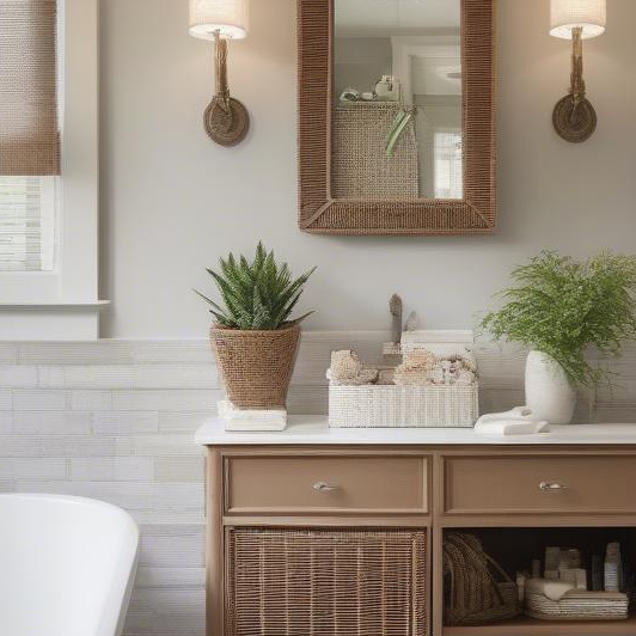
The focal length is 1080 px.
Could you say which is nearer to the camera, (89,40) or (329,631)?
(329,631)

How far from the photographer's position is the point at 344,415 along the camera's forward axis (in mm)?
2719

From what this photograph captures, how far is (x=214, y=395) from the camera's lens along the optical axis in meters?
3.06

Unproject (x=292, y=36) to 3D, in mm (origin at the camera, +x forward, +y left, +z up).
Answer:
(3045, 72, 782)

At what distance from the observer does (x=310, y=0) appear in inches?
117

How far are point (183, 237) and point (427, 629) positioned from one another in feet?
4.15

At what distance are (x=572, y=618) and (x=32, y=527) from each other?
1.40 m

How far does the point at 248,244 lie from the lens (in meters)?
3.05

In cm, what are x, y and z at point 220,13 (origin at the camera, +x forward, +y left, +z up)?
(282, 25, 78)

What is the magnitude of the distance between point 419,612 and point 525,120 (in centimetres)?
139

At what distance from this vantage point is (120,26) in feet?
10.1

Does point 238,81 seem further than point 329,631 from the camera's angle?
Yes

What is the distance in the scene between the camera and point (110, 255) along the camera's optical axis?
3064 millimetres

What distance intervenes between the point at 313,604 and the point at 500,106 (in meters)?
1.46

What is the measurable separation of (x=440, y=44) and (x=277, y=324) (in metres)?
0.89

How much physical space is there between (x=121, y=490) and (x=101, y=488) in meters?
0.06

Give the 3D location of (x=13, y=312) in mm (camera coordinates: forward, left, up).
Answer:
(3036, 854, 14)

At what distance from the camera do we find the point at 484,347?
3047 millimetres

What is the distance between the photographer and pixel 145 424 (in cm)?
307

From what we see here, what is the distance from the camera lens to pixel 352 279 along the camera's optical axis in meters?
3.05
